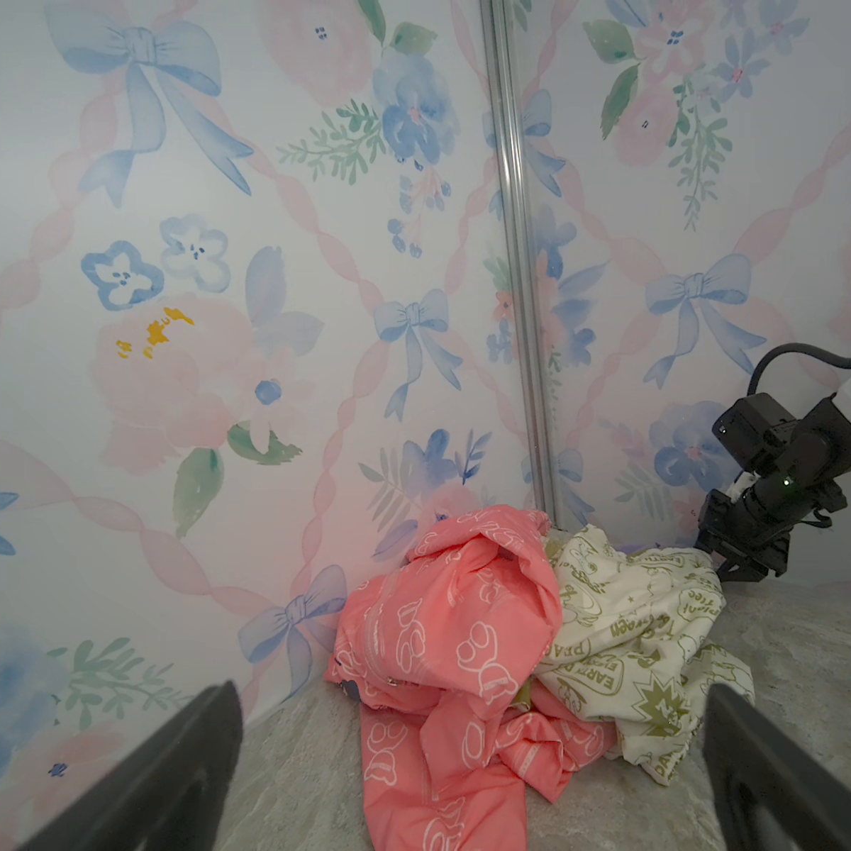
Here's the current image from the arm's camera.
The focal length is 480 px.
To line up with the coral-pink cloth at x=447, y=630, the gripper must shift left.
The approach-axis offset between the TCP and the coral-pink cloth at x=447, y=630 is 255 millimeters.
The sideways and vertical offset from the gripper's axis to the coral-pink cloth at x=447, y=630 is 15 millimeters left and 258 millimeters down.
